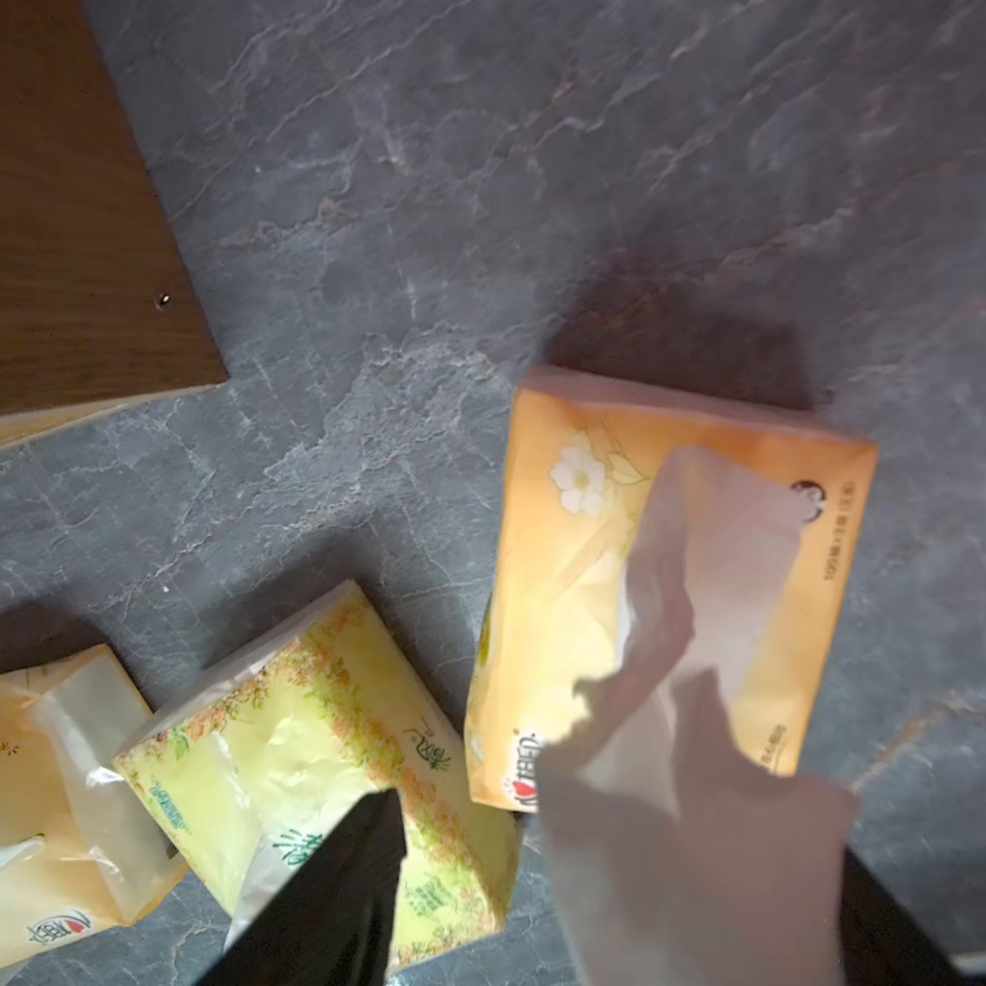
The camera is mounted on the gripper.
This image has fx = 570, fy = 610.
**Question:** I need to point straight at the yellow tissue pack seen at (x=595, y=435). How much left/right, how much up/down, in centimetres?
**Answer:** right by 0.5, then up by 3.8

**Question:** What's the remaining forward stroke to the yellow tissue pack seen at (x=595, y=435), in centimetres? Number only.
**Answer:** 7.1

